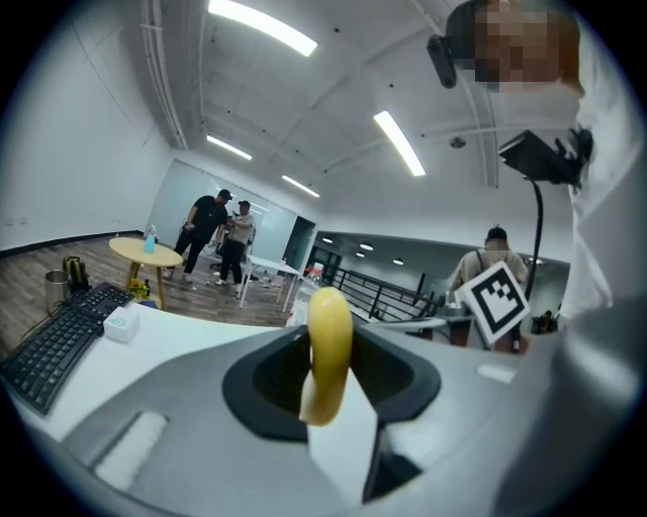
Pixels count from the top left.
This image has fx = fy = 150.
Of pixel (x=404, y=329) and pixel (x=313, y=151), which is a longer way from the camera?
pixel (x=313, y=151)
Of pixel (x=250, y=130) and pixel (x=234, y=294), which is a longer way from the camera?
pixel (x=250, y=130)
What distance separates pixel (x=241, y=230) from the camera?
2.55m
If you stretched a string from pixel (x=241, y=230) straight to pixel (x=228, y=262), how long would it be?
0.68m
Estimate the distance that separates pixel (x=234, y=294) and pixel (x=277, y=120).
3.80m
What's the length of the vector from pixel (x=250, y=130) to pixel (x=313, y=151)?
1.77m
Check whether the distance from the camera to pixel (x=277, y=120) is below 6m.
yep
